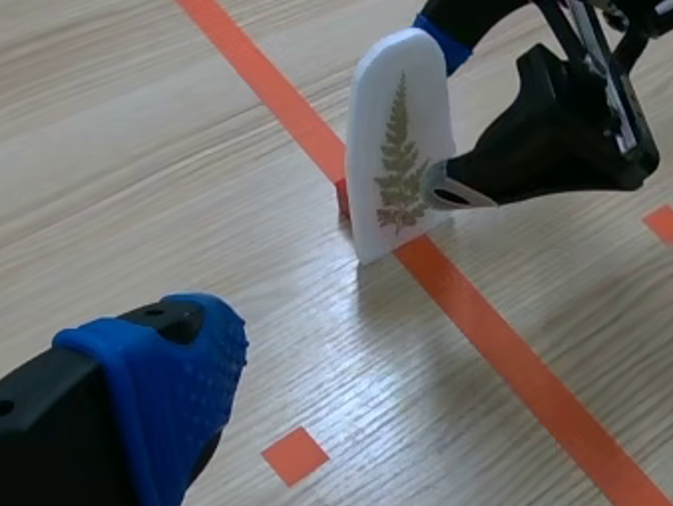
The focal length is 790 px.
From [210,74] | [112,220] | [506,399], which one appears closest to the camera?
[506,399]

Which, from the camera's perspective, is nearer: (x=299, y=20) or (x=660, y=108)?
(x=660, y=108)

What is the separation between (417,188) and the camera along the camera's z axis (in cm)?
35.8

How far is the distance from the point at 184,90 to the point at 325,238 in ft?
0.446

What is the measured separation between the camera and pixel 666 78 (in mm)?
450

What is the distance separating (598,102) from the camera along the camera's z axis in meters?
0.276

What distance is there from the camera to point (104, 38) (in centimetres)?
49.4

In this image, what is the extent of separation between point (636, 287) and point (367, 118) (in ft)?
0.506

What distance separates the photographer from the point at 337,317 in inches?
14.26

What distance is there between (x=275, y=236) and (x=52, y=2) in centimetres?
23.9

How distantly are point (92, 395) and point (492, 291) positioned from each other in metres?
0.295

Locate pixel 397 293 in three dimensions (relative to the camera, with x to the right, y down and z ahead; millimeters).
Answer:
(29, 19, 368)

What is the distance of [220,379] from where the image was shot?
10.9 centimetres

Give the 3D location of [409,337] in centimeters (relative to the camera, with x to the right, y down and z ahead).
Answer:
(3.3, 3.8, 35.3)

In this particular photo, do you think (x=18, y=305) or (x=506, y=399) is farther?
(x=18, y=305)

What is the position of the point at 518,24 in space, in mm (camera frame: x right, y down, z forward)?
(114, -143, 487)

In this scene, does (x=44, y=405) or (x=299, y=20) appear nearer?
(x=44, y=405)

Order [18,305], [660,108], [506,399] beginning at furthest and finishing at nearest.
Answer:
[660,108] > [18,305] > [506,399]

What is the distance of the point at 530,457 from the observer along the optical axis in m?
0.313

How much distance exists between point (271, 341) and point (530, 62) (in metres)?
0.167

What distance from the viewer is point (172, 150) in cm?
43.5

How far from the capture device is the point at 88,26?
19.80 inches

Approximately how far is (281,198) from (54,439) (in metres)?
0.331
